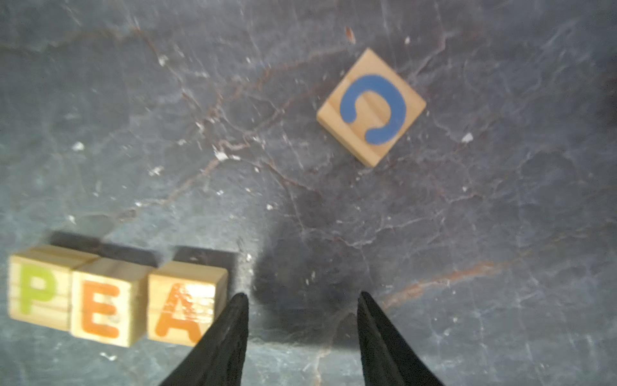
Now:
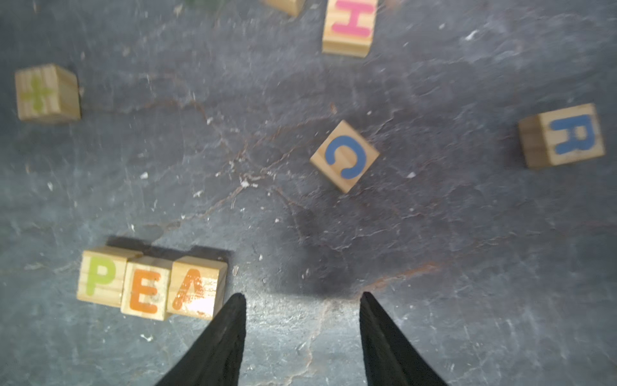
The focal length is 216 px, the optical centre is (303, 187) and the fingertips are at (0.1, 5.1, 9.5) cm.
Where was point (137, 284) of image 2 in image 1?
[88, 300]
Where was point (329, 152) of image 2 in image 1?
[347, 103]
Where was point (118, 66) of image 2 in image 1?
out of view
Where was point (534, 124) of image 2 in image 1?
out of view
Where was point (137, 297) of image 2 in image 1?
[90, 316]
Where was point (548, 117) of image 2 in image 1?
out of view
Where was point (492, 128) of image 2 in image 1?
[601, 61]
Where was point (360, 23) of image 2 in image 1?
out of view
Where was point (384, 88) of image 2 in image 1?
out of view
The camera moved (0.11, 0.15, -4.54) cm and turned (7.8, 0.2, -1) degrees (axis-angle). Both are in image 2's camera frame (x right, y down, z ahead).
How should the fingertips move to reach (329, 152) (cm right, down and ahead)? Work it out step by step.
Match in image 1: (347, 103)
Lens distortion: small
With the camera's turn undone = (347, 103) rotated by (-7.8, -0.2, 1) degrees = (346, 136)
Parallax in x = 346 - 329 = 17 px
Pixels from centre = 346 - 303 = 43 px
Depth = (focal length * move right - pixels from centre * move ahead) / parallax = (216 * 0.11 - 43 * (-4.54)) / 17 = (23.76 - (-195.22)) / 17 = 218.98 / 17 = 12.9 cm
Right of the camera ~ 1.6 cm
Down from the camera ~ -1.9 cm
From the fingertips = (right, down, depth) - fingertips = (1.6, -1.9, 12.9) - (0.1, 5.1, 9.5) = (1.5, -7.0, 3.4) cm
Between the fingers? no
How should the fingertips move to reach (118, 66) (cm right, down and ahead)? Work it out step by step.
Match in image 1: out of view, so can't triangulate
Depth by eye ~ 15.8 cm
Right of the camera ~ -13.6 cm
Down from the camera ~ -8.2 cm
From the fingertips = (right, down, depth) - fingertips = (-13.6, -8.2, 15.8) - (0.1, 5.1, 9.5) = (-13.7, -13.3, 6.3) cm
Between the fingers? no
